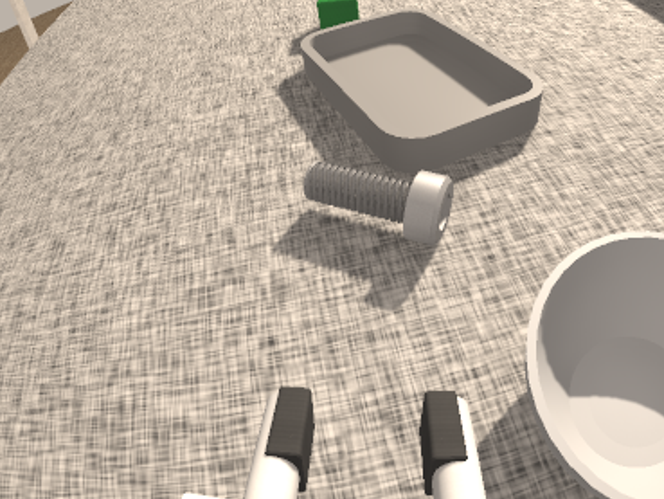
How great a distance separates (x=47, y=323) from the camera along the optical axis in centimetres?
20.6

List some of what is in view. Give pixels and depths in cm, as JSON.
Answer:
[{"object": "bowl", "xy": [661, 375], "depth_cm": 14.0}, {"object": "tray", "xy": [420, 87], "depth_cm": 28.2}, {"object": "bolt", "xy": [385, 197], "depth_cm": 19.6}]

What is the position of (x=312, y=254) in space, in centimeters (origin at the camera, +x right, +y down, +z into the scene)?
(-0.9, 0.2, 21.0)

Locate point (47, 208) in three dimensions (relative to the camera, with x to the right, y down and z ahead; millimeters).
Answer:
(-189, -24, 266)

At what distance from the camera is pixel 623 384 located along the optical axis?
5.60 inches

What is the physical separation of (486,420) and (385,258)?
0.084 m

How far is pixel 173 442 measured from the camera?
0.161m

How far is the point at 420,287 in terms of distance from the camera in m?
0.191

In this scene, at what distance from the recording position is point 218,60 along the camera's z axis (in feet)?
1.173

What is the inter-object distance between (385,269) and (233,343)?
72mm

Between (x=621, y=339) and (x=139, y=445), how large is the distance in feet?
0.633

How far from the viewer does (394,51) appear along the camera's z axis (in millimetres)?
319

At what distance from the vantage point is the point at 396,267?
0.199 metres

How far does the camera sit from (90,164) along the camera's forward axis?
28.8 cm

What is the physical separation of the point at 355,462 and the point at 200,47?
370mm
